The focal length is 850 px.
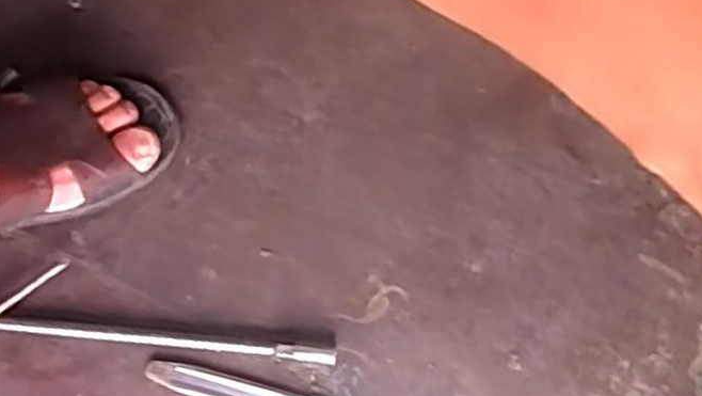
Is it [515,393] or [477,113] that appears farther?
[477,113]

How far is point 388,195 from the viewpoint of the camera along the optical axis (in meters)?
0.580

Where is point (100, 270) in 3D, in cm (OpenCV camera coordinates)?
(-16.4, 4.8, 55.5)

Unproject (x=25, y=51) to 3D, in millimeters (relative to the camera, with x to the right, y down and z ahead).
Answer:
(-227, -102, 597)

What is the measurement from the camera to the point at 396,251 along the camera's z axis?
0.566m

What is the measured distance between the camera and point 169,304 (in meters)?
0.550

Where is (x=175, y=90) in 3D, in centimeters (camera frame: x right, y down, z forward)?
(-12.3, -7.5, 60.0)

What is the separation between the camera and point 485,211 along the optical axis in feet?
1.887

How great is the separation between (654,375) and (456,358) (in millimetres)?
128

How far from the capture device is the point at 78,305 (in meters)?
0.543

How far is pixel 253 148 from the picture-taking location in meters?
0.585

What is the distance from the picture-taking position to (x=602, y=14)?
151 mm

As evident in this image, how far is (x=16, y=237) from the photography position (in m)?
0.559

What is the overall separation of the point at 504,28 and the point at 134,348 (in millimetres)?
415

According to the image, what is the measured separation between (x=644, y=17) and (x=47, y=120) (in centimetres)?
45.9

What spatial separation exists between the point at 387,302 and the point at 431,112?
0.140 meters

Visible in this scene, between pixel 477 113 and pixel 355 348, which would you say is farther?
pixel 477 113

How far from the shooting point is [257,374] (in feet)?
1.765

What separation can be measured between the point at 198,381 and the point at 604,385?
0.259 meters

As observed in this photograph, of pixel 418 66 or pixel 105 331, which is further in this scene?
pixel 418 66

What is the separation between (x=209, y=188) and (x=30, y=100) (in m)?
0.127
